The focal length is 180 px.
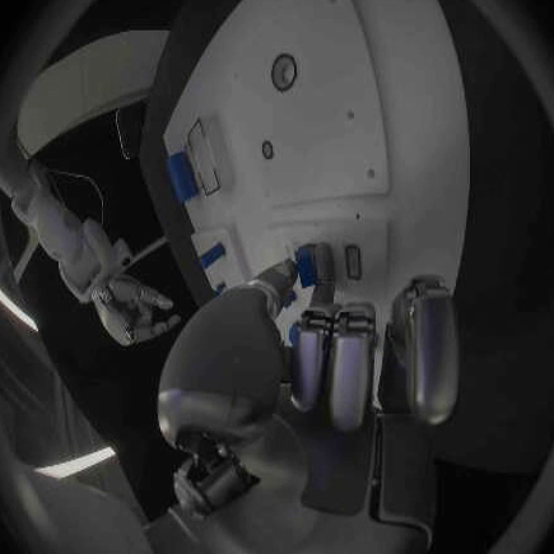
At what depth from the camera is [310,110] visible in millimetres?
94

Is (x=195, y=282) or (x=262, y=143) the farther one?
(x=195, y=282)

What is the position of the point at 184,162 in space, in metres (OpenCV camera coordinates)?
(-0.129, -0.127, 0.204)

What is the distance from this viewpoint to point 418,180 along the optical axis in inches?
3.06

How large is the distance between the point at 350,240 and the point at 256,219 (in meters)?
0.104

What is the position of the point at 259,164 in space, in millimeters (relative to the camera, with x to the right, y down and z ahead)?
(-16, -78, 141)

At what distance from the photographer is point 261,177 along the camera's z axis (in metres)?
0.146

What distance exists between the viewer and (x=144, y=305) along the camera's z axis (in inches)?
11.17

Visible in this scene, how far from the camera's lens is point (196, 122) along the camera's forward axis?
0.474ft

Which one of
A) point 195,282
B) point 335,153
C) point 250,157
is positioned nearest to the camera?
point 335,153

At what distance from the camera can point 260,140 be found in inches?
5.09

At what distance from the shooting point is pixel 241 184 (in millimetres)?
176

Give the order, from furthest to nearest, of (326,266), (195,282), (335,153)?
(195,282) > (326,266) > (335,153)

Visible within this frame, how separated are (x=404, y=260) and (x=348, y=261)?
42mm

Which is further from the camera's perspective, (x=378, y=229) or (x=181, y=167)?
(x=181, y=167)

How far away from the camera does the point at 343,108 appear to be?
82 millimetres

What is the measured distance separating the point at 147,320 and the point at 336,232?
35.2 cm

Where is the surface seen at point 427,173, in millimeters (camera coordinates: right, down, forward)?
(88, -51, 73)

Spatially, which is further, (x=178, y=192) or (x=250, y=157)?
(x=178, y=192)

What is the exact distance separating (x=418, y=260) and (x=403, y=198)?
1.42 inches

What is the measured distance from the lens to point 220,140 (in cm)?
16.0

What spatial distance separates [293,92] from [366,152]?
0.060 meters

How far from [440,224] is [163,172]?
0.463m
